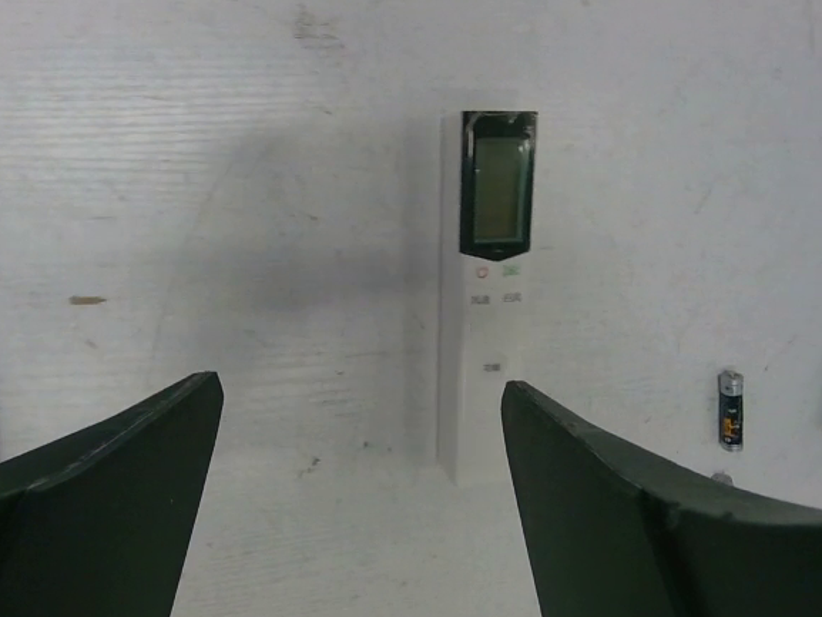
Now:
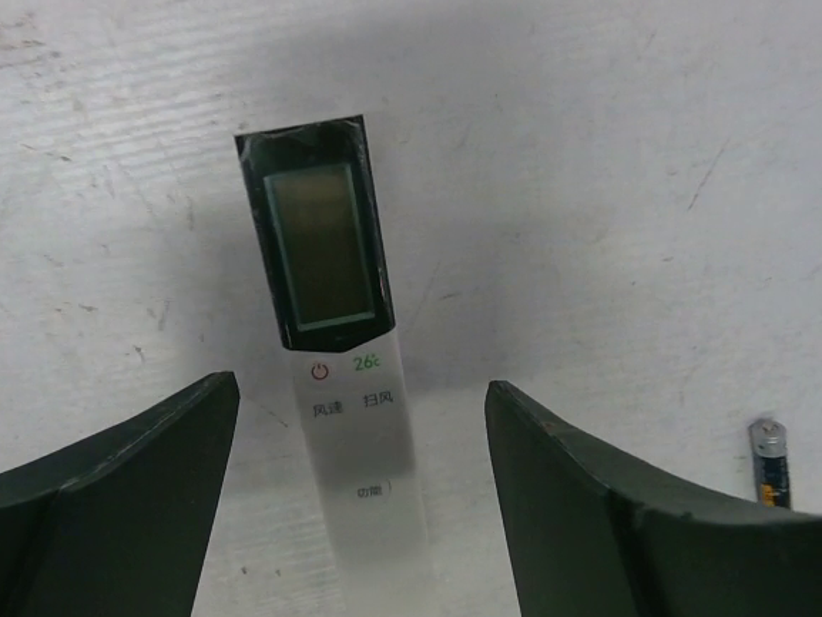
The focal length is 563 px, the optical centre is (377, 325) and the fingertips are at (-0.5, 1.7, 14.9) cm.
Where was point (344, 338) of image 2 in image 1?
[500, 251]
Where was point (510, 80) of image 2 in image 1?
[602, 112]
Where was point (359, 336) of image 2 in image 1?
[510, 252]
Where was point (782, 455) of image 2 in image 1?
[740, 394]
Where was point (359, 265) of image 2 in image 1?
[517, 206]
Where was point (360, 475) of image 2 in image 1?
[489, 353]
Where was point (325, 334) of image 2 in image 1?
[489, 247]
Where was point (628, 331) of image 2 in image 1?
[651, 292]
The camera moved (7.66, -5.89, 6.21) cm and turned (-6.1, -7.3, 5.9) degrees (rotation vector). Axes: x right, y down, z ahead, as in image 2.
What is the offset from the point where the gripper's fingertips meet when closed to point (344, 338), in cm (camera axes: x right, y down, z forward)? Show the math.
In image 1: (500, 251)
Lens distortion: small
Without the rotation = (500, 251) rotated by (6.1, 7.3, -5.9) degrees = (569, 168)
Parallax in x = 569 − 344 = 225 px
Pixels from centre = 569 − 377 = 192 px
Depth = (focal length × move right − pixels from centre × move ahead) / parallax = (563 × 7.66 − 192 × 6.21) / 225 = (4312.58 − 1192.32) / 225 = 3120.26 / 225 = 13.9 cm
Right of the camera = (x − centre x) × depth / focal length = (344 − 377) × 13.9 / 563 = -0.8 cm
Down from the camera = (y − centre y) × depth / focal length = (338 − 325) × 13.9 / 563 = 0.3 cm
From the fingertips = (right, down, depth) − fingertips = (-0.8, 0.3, 13.9) − (-0.5, 1.7, 14.9) = (-0.3, -1.4, -1.0) cm
Between the fingers? maybe
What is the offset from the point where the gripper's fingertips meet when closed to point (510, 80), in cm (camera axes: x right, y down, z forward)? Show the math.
In image 1: (602, 112)
Lens distortion: small
Without the rotation = (602, 112) rotated by (6.1, 7.3, -5.9) degrees = (675, -5)
Parallax in x = 675 − 510 = 165 px
Pixels from centre = 675 − 377 = 298 px
Depth = (focal length × move right − pixels from centre × move ahead) / parallax = (563 × 7.66 − 298 × 6.21) / 165 = (4312.58 − 1850.58) / 165 = 2462 / 165 = 14.9 cm
Right of the camera = (x − centre x) × depth / focal length = (510 − 377) × 14.9 / 563 = 3.5 cm
Down from the camera = (y − centre y) × depth / focal length = (80 − 325) × 14.9 / 563 = -6.5 cm
From the fingertips = (right, down, depth) − fingertips = (3.5, -6.5, 14.9) − (-0.5, 1.7, 14.9) = (4.0, -8.2, 0.0) cm
Between the fingers? no
